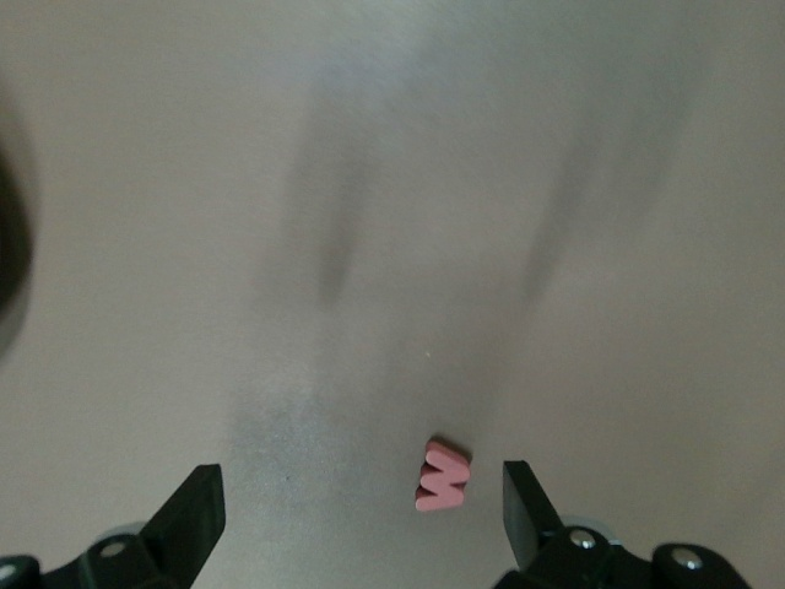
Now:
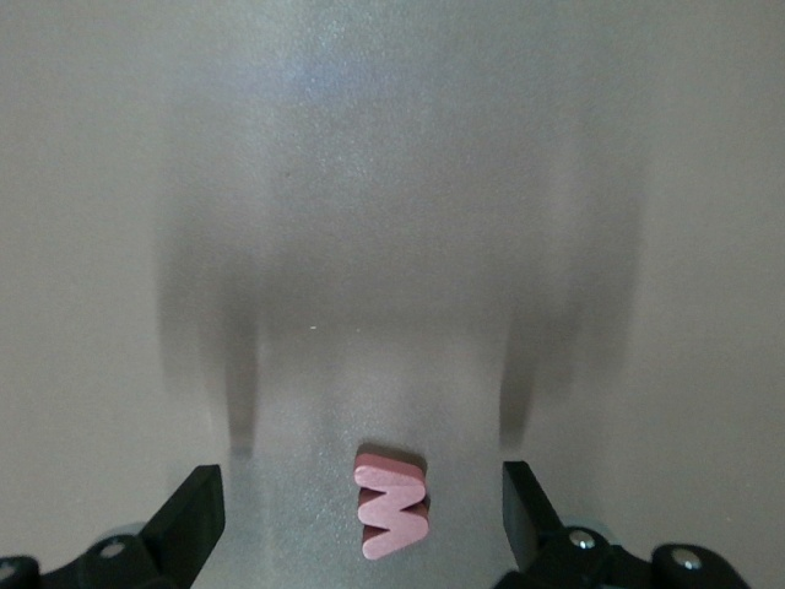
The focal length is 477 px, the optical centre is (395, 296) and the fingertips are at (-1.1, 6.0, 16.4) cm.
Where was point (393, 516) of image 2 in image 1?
[443, 486]
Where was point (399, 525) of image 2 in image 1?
[444, 493]
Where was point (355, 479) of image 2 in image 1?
[425, 457]
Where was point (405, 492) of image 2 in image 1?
[455, 474]
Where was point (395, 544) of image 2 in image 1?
[438, 504]
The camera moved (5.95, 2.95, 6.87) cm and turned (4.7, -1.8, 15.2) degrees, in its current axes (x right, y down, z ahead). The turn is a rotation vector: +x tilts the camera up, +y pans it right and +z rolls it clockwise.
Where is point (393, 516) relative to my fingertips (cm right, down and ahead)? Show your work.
Same point in image 1: (443, 486)
Lens distortion: small
With the camera's turn undone = (443, 486) rotated by (-4.7, 1.8, -15.2) degrees = (516, 511)
Parallax in x = 516 - 393 = 123 px
Pixels from centre = 516 - 395 = 121 px
Depth = (focal length · move right - pixels from centre · move ahead) / parallax = (477 · 5.95 - 121 · 6.87) / 123 = (2838.15 - 831.27) / 123 = 2006.88 / 123 = 16.3 cm
Right of the camera = (x - centre x) · depth / focal length = (393 - 395) · 16.3 / 477 = -0.1 cm
Down from the camera = (y - centre y) · depth / focal length = (516 - 296) · 16.3 / 477 = 7.5 cm
Offset = (right, down, depth) - fingertips = (-0.1, 7.5, 16.3) - (-1.1, 6.0, 16.4) = (1.0, 1.5, -0.1) cm
Would closing now pinch that exact spot? maybe
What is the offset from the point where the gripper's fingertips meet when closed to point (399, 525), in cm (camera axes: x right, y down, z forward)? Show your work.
Same point in image 1: (444, 493)
Lens distortion: small
With the camera's turn undone = (444, 493) rotated by (-4.7, 1.8, -15.2) degrees = (519, 518)
Parallax in x = 519 - 399 = 120 px
Pixels from centre = 519 - 395 = 124 px
Depth = (focal length · move right - pixels from centre · move ahead) / parallax = (477 · 5.95 - 124 · 6.87) / 120 = (2838.15 - 851.88) / 120 = 1986.27 / 120 = 16.6 cm
Right of the camera = (x - centre x) · depth / focal length = (399 - 395) · 16.6 / 477 = 0.1 cm
Down from the camera = (y - centre y) · depth / focal length = (525 - 296) · 16.6 / 477 = 8.0 cm
Offset = (right, down, depth) - fingertips = (0.1, 8.0, 16.6) - (-1.1, 6.0, 16.4) = (1.2, 2.0, 0.2) cm
Would closing now pinch that exact spot? no
